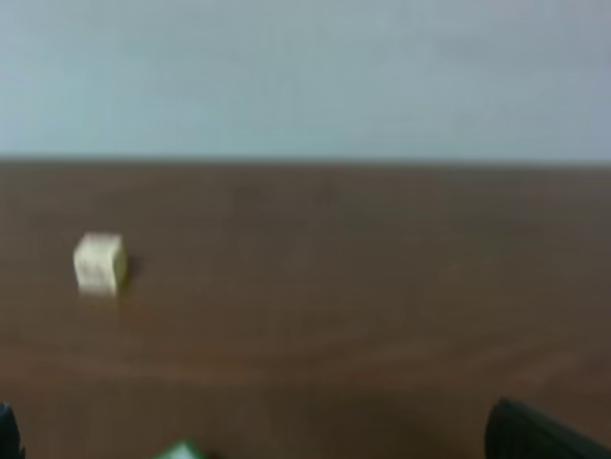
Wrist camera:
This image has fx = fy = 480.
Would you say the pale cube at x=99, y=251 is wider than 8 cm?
no
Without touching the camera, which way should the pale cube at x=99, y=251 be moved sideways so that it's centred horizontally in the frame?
right
